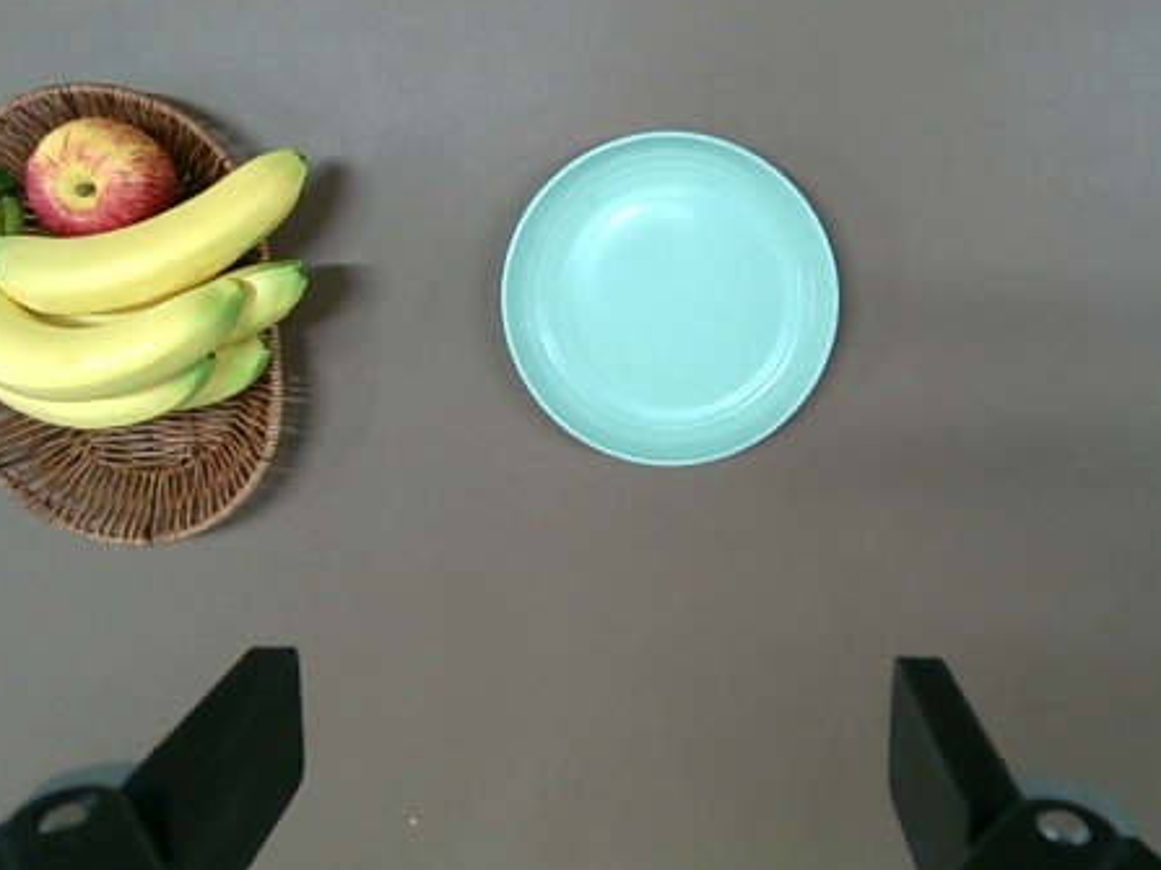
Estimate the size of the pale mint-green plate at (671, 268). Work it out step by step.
Real size ≈ 19.9 cm
Edge pixels: (502, 298), (837, 298)
Size in pixels = 837 − 502 = 335 px
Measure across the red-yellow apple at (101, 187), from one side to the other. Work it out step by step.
Real size ≈ 6.2 cm
Edge pixels: (84, 117), (112, 228)
Size in pixels = √((112 − 84)² + (228 − 117)²) = 114 px
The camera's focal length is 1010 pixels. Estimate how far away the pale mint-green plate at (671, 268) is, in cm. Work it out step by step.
Distance = focal length × real size ÷ size in pixels = 1010 × 19.9 ÷ 335 = 60.0 cm
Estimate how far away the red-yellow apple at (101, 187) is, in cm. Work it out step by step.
Distance = focal length × real size ÷ size in pixels = 1010 × 6.2 ÷ 114 = 54.9 cm
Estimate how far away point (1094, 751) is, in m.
0.657
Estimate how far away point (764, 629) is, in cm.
65.2
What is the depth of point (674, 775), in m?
0.671
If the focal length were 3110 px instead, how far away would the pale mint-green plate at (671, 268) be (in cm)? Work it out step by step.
Distance = focal length × real size ÷ size in pixels = 3110 × 19.9 ÷ 335 = 184.7 cm
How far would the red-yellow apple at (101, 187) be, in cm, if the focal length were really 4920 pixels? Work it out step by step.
Distance = focal length × real size ÷ size in pixels = 4920 × 6.2 ÷ 114 = 267.6 cm
